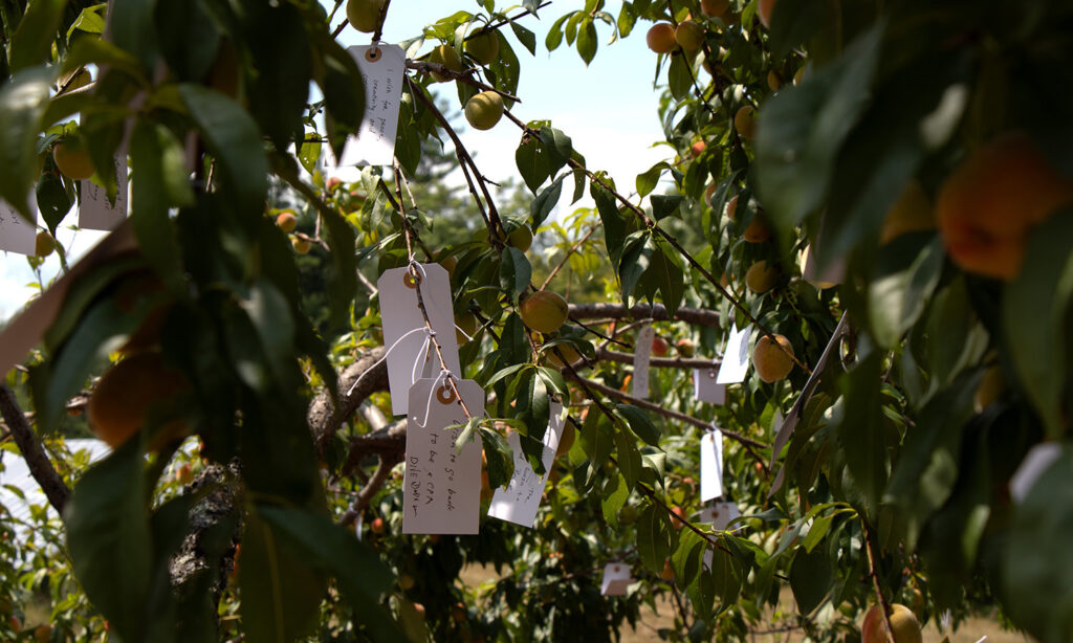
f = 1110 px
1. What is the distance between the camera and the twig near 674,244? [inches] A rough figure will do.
37 inches
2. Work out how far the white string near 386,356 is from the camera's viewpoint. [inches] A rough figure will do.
35 inches
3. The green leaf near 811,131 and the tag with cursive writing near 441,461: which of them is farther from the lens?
the tag with cursive writing
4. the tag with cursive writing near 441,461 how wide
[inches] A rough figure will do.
2 inches
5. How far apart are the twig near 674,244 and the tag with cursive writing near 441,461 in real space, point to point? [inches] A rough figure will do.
11 inches
